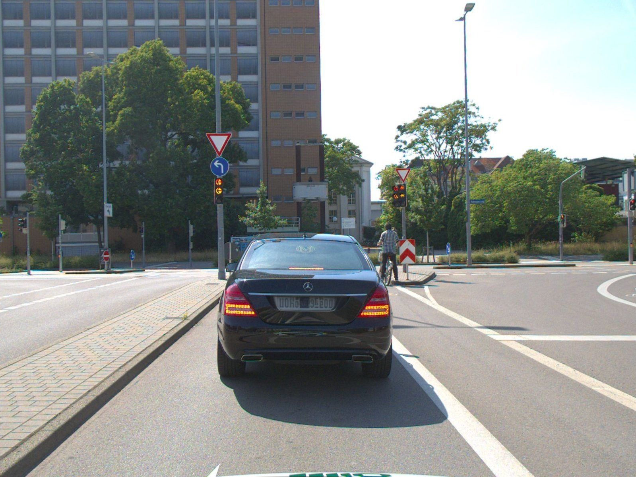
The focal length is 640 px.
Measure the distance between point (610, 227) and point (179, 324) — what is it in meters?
54.7

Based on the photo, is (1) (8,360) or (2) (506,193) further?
(2) (506,193)

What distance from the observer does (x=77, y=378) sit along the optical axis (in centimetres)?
626

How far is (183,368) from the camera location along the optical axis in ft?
23.7

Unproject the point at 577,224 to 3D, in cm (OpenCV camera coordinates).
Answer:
(2190, -110, 5451)

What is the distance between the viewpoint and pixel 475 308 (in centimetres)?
1378

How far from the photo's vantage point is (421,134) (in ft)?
254

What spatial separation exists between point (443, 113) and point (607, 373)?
7120 cm

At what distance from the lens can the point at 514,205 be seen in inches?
1973

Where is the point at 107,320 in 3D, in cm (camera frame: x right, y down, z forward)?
(-351, 130, 1062)

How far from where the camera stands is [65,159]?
5665 centimetres

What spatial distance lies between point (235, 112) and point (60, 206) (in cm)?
1825

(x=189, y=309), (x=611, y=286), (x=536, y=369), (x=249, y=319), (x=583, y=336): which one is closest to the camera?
(x=249, y=319)

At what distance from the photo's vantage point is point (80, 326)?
10932 mm

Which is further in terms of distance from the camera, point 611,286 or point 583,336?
point 611,286

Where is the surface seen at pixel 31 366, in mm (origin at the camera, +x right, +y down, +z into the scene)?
(-3099, 1316, 6893)

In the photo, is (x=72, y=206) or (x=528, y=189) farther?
(x=72, y=206)

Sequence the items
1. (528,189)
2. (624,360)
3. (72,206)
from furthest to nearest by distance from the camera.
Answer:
(72,206) → (528,189) → (624,360)

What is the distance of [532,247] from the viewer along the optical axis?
53713 millimetres

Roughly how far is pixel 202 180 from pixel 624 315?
1998 inches

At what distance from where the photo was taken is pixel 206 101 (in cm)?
5953

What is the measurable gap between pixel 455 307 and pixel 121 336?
307 inches

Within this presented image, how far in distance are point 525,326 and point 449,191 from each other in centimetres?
6878
